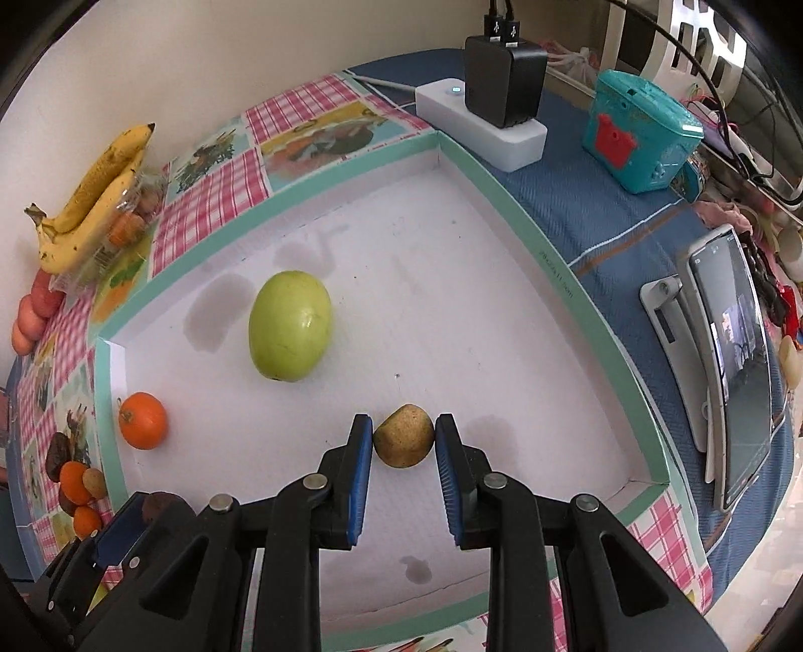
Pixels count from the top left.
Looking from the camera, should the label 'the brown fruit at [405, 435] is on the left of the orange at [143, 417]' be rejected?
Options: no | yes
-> yes
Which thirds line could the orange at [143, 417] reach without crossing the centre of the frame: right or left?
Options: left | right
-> left
